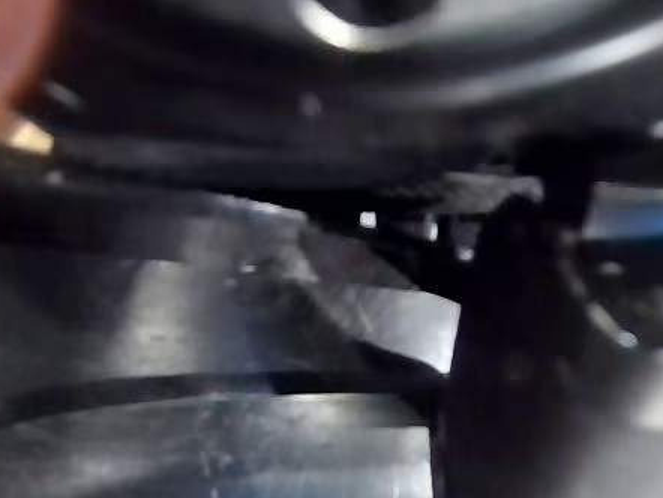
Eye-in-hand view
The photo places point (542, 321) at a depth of 6.0 centimeters.
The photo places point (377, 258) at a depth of 10.6 centimeters.
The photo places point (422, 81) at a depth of 4.9 centimeters.
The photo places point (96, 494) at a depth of 9.9 centimeters.
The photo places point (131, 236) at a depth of 9.5 centimeters.
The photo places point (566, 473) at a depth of 6.0 centimeters.
